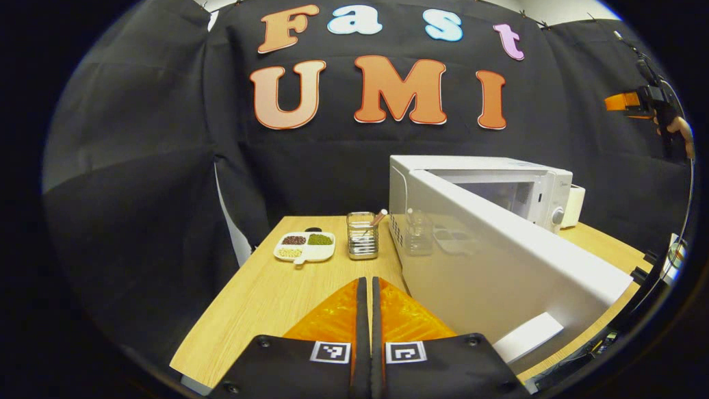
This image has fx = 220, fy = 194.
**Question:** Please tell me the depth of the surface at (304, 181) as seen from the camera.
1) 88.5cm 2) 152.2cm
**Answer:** 1)

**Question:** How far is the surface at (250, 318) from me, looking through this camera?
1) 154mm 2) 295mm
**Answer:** 2)

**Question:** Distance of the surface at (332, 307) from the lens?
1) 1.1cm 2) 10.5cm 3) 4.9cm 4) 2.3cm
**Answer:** 2)

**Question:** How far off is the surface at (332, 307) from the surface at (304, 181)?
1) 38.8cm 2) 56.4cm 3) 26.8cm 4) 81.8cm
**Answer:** 4)

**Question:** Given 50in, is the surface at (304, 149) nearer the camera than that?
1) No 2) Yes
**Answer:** 2)

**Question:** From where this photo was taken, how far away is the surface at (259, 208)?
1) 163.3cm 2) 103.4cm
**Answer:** 2)

